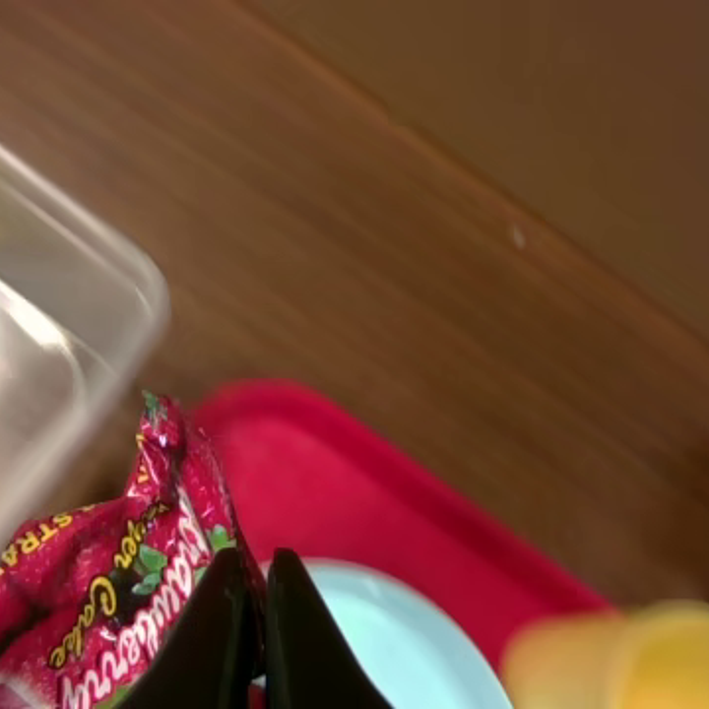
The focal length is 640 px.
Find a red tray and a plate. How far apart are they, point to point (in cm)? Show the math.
Red tray: at (337, 501), depth ≈ 29.9 cm
Plate: at (422, 660), depth ≈ 27.3 cm
Gap across the image ≈ 7.1 cm
Depth gap = 29.9 - 27.3 = 2.6 cm
Distance = √(gap across the image² + depth gap²) = √(7.1² + 2.6²) = 7.6 cm
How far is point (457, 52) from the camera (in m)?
0.337
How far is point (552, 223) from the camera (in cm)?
38.2
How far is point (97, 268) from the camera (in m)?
0.232
